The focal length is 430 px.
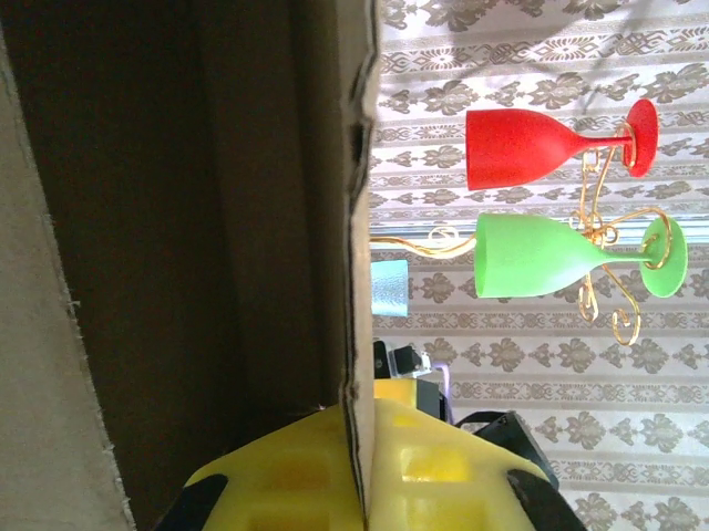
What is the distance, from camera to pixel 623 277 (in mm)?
899

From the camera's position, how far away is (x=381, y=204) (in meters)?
0.852

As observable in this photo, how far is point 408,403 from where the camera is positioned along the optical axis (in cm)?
28.1

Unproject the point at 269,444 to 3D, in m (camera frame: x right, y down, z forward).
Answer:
(-0.015, 0.030, 0.073)

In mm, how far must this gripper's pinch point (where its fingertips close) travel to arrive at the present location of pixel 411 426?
19

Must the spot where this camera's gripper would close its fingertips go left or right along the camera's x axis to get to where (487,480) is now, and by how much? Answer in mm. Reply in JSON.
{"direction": "right", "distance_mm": 16}

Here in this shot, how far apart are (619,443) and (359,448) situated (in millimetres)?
945

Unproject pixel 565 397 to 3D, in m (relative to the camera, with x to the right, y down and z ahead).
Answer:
(0.405, 0.257, 0.838)

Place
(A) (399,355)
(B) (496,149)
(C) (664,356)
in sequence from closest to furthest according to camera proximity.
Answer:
(A) (399,355) < (B) (496,149) < (C) (664,356)

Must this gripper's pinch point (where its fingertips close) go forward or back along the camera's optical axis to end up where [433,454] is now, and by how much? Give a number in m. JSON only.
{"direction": "back", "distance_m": 0.023}

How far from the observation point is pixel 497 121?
0.421m

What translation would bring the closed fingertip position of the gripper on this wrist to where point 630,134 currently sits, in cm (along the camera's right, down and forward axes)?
(26.5, -16.4, 32.5)

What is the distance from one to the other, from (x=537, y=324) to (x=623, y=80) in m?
0.507

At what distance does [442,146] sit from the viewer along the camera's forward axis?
660 mm

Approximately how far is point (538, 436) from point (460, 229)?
0.447m

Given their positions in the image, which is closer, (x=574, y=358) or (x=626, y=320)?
(x=626, y=320)

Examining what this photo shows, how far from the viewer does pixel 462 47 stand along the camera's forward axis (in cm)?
47.2

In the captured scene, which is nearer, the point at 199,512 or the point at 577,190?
the point at 199,512

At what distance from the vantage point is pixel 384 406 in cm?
8.7

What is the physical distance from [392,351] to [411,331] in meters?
0.527

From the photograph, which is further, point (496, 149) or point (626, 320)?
point (626, 320)

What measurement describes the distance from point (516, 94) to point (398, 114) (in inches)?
6.05

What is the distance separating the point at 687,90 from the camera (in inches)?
20.71

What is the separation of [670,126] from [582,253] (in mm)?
358

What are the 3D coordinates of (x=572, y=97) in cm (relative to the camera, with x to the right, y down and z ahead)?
(27.3, -21.5, 54.6)

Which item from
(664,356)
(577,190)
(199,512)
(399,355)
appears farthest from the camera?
(664,356)

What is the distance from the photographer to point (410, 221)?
0.932 metres
